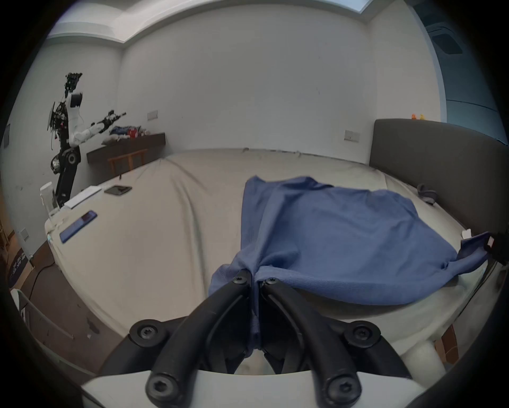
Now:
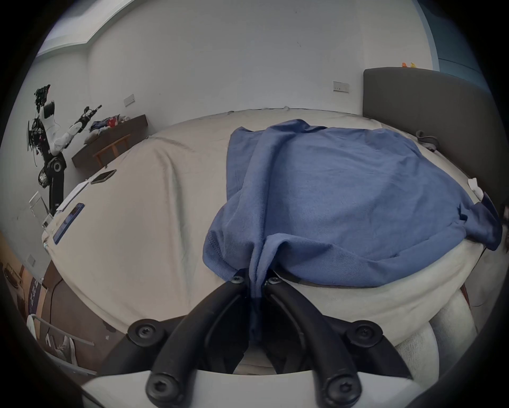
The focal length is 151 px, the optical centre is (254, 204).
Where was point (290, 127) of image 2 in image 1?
[299, 185]
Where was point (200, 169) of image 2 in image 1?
[217, 217]
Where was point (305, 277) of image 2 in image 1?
hidden
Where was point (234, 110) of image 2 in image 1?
[249, 147]
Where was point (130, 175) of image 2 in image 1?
[148, 201]
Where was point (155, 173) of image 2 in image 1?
[174, 210]
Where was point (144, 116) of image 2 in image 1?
[163, 135]
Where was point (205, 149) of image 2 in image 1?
[221, 194]
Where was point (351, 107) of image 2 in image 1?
[359, 156]
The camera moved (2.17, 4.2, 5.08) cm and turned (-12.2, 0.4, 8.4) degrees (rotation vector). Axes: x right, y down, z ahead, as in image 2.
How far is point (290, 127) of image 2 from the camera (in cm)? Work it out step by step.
Same point in image 1: (299, 185)
Lens distortion: too large to triangulate
Depth by eye ≈ 33.1 cm
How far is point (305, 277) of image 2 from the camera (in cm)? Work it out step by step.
Same point in image 1: hidden, so can't triangulate
Depth by eye ≈ 10.8 cm
